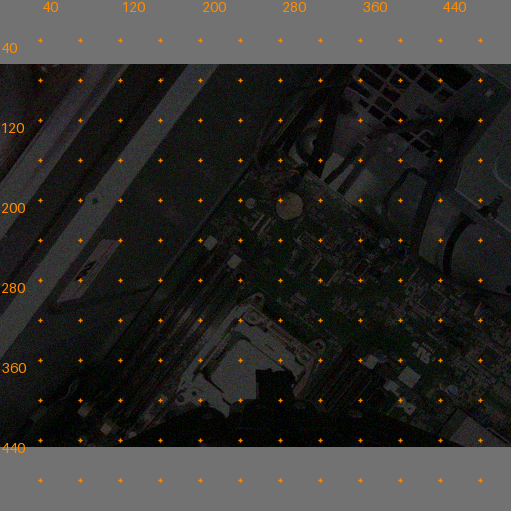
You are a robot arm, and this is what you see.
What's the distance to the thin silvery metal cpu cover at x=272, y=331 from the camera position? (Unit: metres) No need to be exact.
0.22m
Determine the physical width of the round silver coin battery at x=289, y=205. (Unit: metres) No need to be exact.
0.02m
